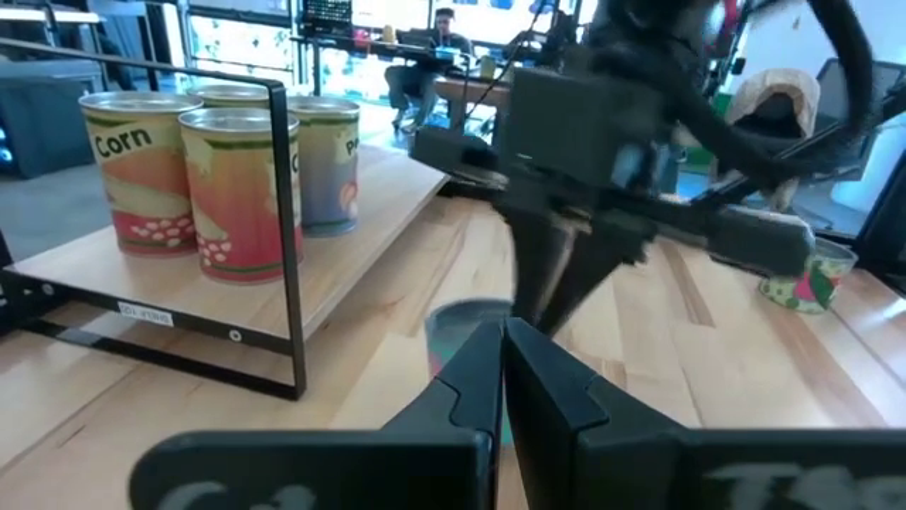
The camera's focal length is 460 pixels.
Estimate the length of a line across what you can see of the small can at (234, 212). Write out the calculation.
Actual size ~ 10.8 cm
Opposite edges: (224, 108), (241, 281)
Size in pixels = sqrt((241 - 224)**2 + (281 - 108)**2) = 174 px
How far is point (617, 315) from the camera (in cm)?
39.9
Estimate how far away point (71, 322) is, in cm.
31.0
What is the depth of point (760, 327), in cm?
40.5
